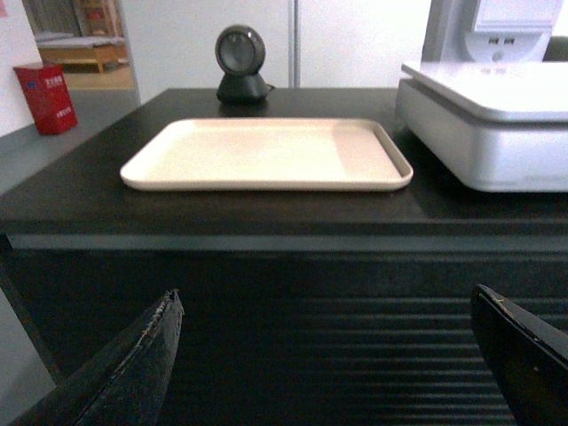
Q: In the direction the gripper is pointing, how far off is the beige tray?
1: 22.9 cm
2: 34.9 cm
3: 9.9 cm
4: 15.0 cm
A: 2
Q: In gripper-forward terms, how far away is the scale from the tips?
1: 36.5 cm
2: 94.4 cm
3: 22.7 cm
4: 58.7 cm
A: 3
Q: How far does the scale sit to either side of the jaws?
1: right: 16.1 cm
2: left: 16.1 cm
A: 1
